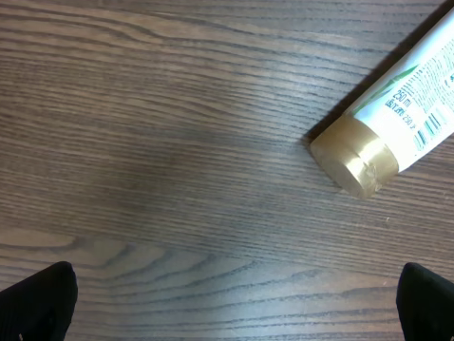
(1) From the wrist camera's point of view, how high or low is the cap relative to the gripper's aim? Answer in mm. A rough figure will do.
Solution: up by 5
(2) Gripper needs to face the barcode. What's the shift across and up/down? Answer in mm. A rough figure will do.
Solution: right by 116; up by 22
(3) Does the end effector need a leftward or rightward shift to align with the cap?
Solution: right
